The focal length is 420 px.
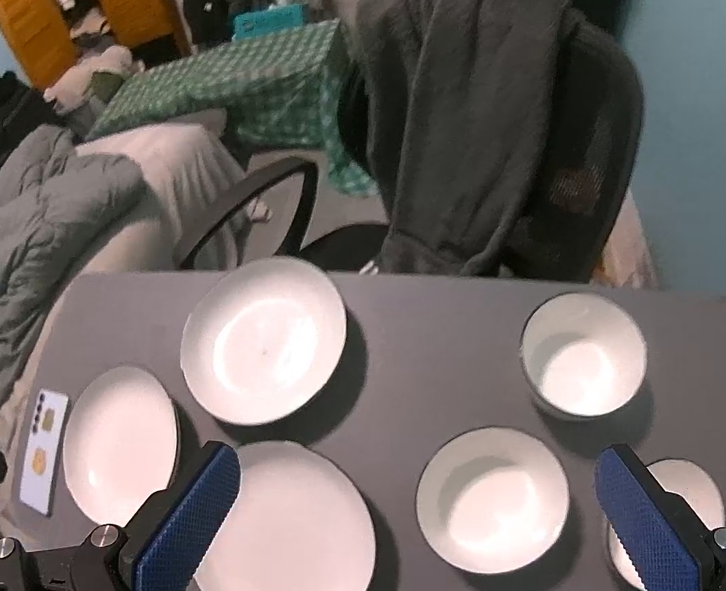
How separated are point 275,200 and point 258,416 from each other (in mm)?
1200

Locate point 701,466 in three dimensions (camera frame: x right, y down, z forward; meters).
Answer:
(0.301, 0.150, 0.267)

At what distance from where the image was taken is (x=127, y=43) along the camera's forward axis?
172.6cm

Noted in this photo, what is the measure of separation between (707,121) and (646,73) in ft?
0.854

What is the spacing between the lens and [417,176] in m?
0.572

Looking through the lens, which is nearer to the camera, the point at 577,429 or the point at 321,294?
the point at 577,429

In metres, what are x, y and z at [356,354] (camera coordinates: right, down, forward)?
(-0.006, 0.053, 0.385)

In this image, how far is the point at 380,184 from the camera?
63.5 cm

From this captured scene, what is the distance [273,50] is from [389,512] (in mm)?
1618

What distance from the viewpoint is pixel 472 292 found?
397mm

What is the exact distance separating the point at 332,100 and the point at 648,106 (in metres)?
0.993

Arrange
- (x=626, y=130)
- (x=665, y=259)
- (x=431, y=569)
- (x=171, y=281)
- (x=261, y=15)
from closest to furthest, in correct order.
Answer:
(x=431, y=569)
(x=626, y=130)
(x=171, y=281)
(x=665, y=259)
(x=261, y=15)

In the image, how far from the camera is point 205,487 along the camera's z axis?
0.286ft

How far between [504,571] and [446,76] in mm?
495

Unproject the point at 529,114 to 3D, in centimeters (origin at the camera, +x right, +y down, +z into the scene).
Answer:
(17.0, -19.7, 39.9)

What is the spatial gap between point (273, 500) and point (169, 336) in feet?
0.713

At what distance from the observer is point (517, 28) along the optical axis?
35.4 centimetres

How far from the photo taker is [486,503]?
0.973ft

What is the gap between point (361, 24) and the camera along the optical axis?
459 millimetres

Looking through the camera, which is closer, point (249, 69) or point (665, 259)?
point (665, 259)

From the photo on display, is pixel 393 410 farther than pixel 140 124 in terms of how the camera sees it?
No

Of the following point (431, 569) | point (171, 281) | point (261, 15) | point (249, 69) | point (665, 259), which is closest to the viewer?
point (431, 569)

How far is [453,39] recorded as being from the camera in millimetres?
407
